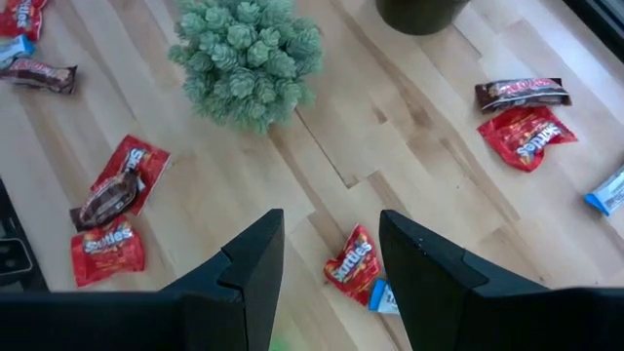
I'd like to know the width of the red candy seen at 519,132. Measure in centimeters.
About 7.7 centimeters
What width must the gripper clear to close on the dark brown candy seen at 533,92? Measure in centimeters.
About 3.1 centimeters
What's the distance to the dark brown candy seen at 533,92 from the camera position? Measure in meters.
About 0.350 meters
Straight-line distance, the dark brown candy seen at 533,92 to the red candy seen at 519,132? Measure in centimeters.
About 4.6 centimeters
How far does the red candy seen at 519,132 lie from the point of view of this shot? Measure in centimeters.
About 35.8 centimeters
